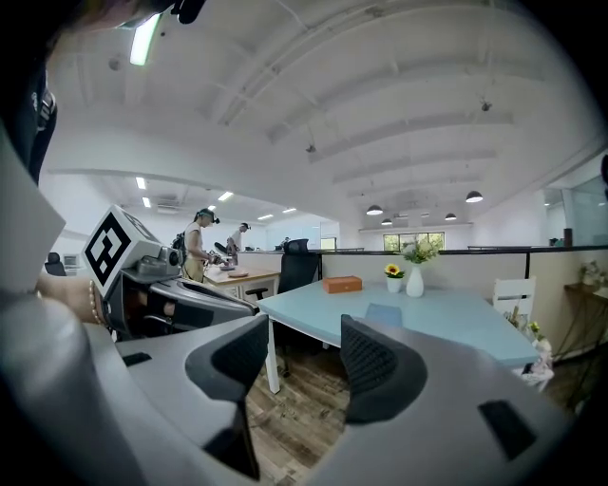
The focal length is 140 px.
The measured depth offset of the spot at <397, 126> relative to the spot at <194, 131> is 2.1 feet.
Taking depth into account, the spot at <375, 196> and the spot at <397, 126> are 10.1 feet apart.
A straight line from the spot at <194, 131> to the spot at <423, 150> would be 16.9 feet long.
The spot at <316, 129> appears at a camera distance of 8.6 feet.
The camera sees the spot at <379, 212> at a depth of 13.5 feet.
